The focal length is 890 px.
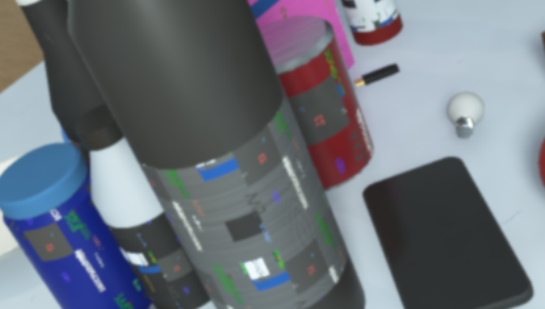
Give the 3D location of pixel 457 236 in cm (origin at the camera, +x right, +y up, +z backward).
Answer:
(11.3, -5.0, -56.0)

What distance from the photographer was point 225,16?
16.51 inches

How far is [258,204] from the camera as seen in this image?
463 millimetres

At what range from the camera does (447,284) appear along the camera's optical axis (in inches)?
20.88

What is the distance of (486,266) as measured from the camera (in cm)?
53.2

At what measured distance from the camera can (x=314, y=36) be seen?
0.611 meters

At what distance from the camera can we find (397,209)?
0.599 meters

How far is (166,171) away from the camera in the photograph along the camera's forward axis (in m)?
0.452

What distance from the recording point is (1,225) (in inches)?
30.22

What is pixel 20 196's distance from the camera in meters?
0.541
